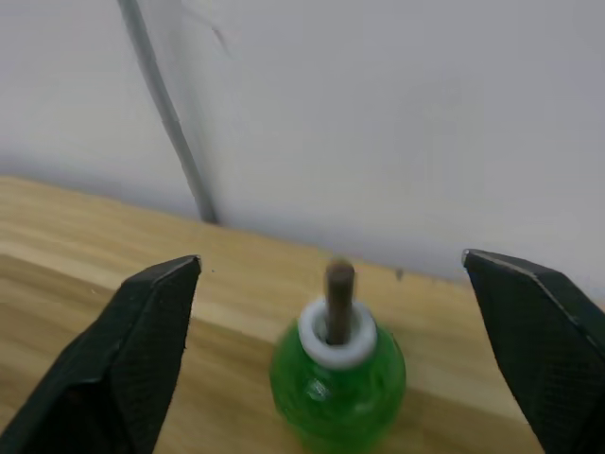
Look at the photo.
For the log: distance between the surface at column 82, row 336 and the surface at column 147, row 308? Use a full sentence.
The estimated distance from the surface at column 147, row 308 to the surface at column 82, row 336 is 1.1cm.
Please tell me the depth of the surface at column 129, row 335 as seen from the camera. Use a full sentence.
The surface at column 129, row 335 appears at a camera distance of 6.3cm.
What's the z-distance of the surface at column 542, row 301 from the camera? Use a full sentence.
The distance between the lens and the surface at column 542, row 301 is 7.0cm.
Camera distance of the surface at column 556, row 320? Use a full sentence.
Seen from the camera, the surface at column 556, row 320 lies at a depth of 6.6cm.
How far is the surface at column 146, row 299 away from the surface at column 542, row 301? Use a full sentence.
The straight-line distance between the surface at column 146, row 299 and the surface at column 542, row 301 is 7.6cm.
i need the depth for the surface at column 146, row 299
Use a full sentence.
From where the picture was taken, the surface at column 146, row 299 is about 7.1cm away.
For the log: distance between the surface at column 534, row 396 and the surface at column 556, row 320? Use a full sentence.
Measured in 3D, the distance from the surface at column 534, row 396 to the surface at column 556, row 320 is 1.7cm.
